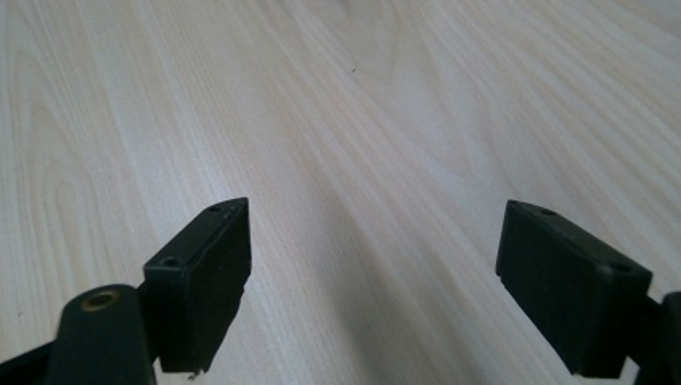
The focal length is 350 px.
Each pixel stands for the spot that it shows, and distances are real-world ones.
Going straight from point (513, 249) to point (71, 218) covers 0.188 m.
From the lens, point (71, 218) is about 0.165 m away.
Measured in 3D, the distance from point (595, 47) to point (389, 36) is 0.094 m.
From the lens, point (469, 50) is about 0.165 m away.
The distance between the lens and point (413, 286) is 0.138 m.
